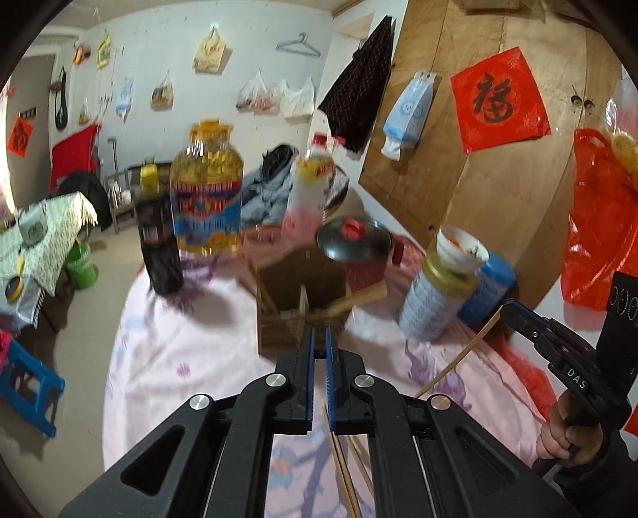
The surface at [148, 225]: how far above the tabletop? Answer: 171 millimetres.
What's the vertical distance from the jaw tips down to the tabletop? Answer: 281 millimetres.
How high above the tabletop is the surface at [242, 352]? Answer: 0 millimetres.
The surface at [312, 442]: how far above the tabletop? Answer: 0 millimetres.
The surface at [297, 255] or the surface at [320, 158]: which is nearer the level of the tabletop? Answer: The surface at [297, 255].
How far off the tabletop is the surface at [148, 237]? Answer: 145 millimetres.
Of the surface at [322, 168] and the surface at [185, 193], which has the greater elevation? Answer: The surface at [322, 168].
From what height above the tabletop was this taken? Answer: 388 millimetres.
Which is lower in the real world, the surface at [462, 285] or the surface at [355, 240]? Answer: The surface at [355, 240].
